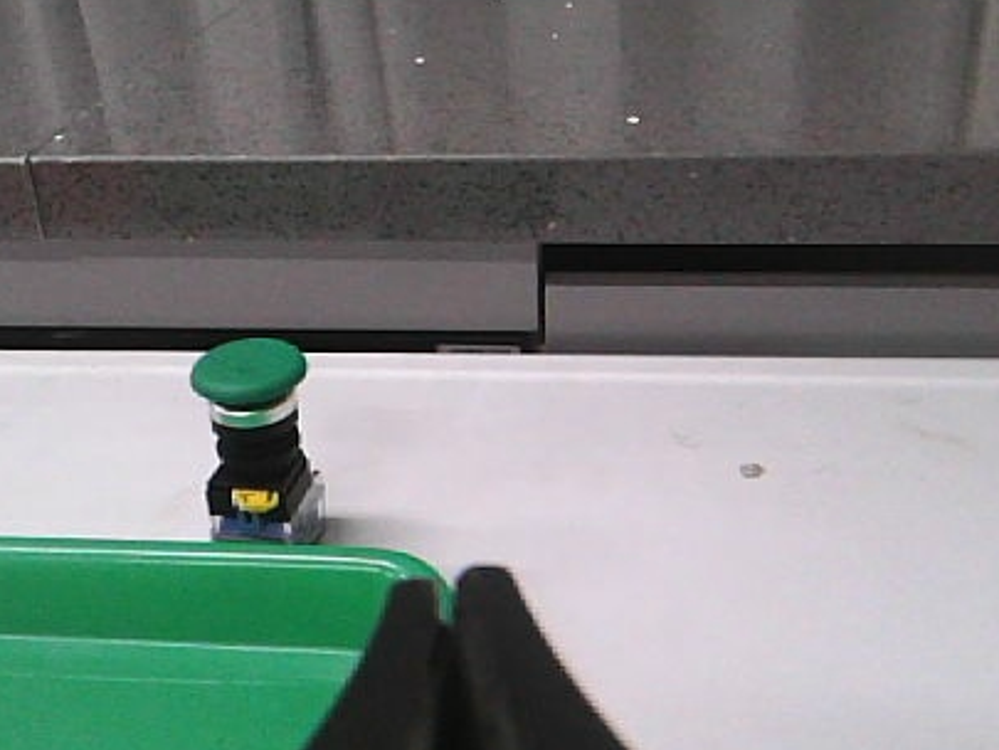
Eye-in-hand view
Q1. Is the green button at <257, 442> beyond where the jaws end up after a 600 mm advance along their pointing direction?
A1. no

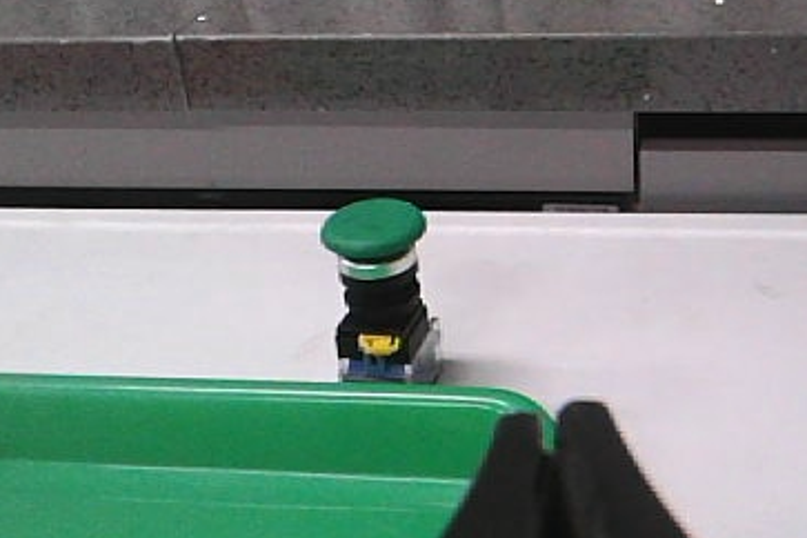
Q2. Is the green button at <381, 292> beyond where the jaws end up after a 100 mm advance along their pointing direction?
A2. yes

